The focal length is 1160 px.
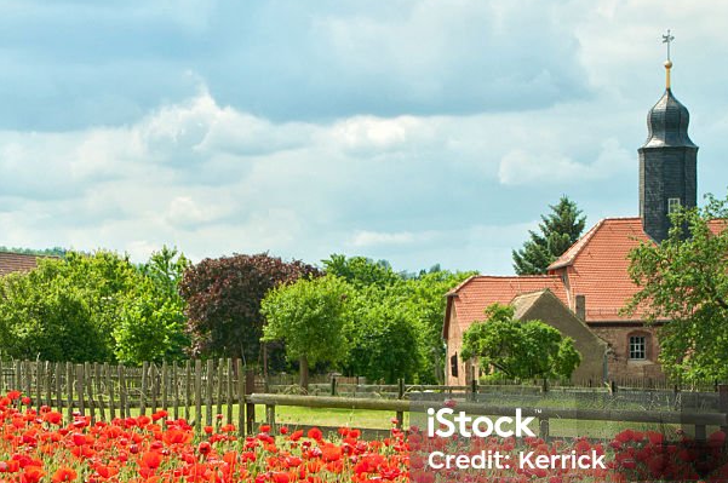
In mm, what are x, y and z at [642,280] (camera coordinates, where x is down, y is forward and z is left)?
(1510, 45120, -10643)

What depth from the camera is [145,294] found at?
58307 mm

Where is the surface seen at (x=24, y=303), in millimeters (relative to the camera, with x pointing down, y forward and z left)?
(2530, 46869, 13969)

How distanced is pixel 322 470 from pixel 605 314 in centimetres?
5718

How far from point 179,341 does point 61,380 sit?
4269 cm

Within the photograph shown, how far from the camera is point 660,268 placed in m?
42.9

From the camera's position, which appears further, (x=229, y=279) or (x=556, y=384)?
(x=229, y=279)

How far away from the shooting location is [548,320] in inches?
2281

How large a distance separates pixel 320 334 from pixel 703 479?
4028 cm

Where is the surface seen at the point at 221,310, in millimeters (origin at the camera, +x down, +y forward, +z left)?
(3467, 57770, 7182)

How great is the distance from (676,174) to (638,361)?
1407cm

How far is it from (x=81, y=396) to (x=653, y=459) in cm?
1023

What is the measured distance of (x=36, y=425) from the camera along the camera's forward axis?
774 cm

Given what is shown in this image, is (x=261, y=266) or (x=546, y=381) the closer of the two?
(x=546, y=381)

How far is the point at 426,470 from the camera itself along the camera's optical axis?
779 centimetres

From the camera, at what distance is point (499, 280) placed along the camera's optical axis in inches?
2439

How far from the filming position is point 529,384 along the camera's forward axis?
134ft

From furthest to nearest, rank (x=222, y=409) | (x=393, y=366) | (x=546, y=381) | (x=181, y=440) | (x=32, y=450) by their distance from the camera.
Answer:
(x=393, y=366) → (x=546, y=381) → (x=222, y=409) → (x=32, y=450) → (x=181, y=440)

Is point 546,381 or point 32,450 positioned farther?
point 546,381

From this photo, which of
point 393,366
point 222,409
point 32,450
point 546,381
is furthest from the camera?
point 393,366

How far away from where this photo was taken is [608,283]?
64.1 m

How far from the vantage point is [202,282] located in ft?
193

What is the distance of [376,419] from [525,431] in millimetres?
17775
